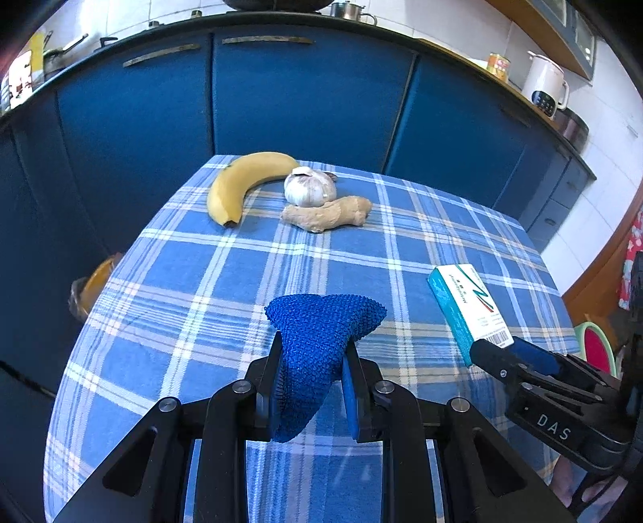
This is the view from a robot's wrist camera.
<question>how far is the spot at (470, 296) from the spot at (396, 158) in real life</question>
<answer>about 0.438 m</answer>
<question>Estimate the distance that separates the spot at (236, 297) and the spot at (237, 100).</question>
<answer>about 0.390 m</answer>
<question>How far into the scene is the spot at (134, 348), counting from the camera?</question>
<answer>about 0.135 m</answer>
<question>Less than 0.7 m between the lens and the spot at (396, 158)? Yes or no?</question>
<answer>yes</answer>
